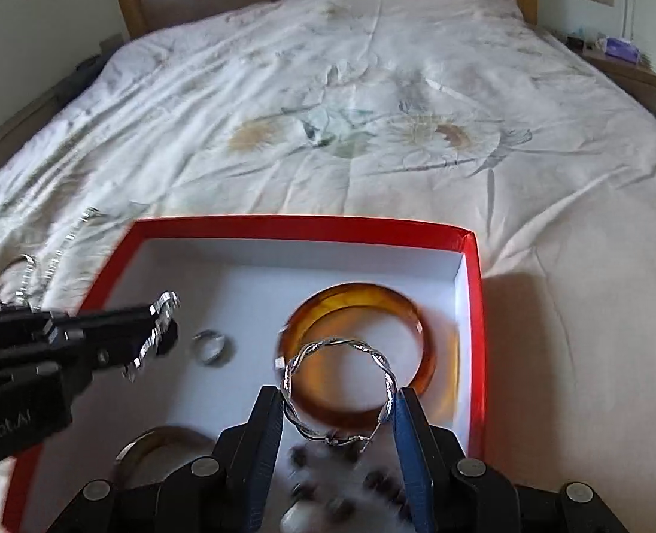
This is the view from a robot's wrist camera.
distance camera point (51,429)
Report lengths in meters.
The camera is 0.067 m from point (51,429).
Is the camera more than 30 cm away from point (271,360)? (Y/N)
N
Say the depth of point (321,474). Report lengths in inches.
Roughly 5.4 in.
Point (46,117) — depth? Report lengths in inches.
Around 55.4 in.
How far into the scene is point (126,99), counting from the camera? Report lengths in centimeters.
Maybe 73.1 cm.
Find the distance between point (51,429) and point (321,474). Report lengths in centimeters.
roughly 10.9 cm
